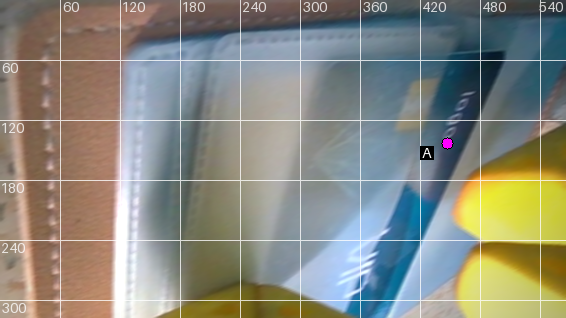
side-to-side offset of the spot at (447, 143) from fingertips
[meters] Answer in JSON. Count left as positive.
{"left_m": -0.047}
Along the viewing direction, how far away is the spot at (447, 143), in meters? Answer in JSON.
{"answer_m": 0.117}
